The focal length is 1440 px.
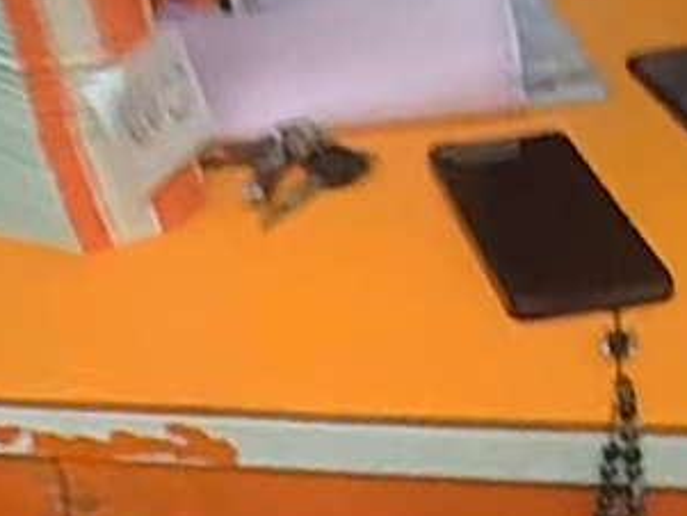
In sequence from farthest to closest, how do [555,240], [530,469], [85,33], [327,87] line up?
[327,87] > [555,240] > [85,33] > [530,469]

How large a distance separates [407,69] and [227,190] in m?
0.14

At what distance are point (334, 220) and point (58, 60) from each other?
0.15 metres

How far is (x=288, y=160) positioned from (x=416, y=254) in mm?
112

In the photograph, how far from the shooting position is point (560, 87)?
811 mm

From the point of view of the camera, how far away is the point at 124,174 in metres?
0.68

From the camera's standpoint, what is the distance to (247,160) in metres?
0.76

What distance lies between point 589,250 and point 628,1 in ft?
1.02

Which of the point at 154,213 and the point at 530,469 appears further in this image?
the point at 154,213

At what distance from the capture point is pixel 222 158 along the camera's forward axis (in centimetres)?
76.6

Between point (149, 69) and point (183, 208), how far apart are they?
7.6 cm

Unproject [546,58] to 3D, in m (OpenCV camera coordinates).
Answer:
(0.118, -0.116, 0.832)

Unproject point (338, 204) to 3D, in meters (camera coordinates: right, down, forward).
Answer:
(-0.002, -0.027, 0.722)

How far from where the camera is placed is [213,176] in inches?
29.55

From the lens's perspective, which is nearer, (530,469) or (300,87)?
(530,469)

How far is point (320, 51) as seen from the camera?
84.1 centimetres

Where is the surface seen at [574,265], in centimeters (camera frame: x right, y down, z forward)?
(11.5, 0.4, 71.3)

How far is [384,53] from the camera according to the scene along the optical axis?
0.83m

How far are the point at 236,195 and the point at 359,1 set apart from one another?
16.3 centimetres

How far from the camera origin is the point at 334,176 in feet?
2.44

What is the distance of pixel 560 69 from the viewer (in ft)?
2.72

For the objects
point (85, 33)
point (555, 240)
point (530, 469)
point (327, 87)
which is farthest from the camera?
point (327, 87)
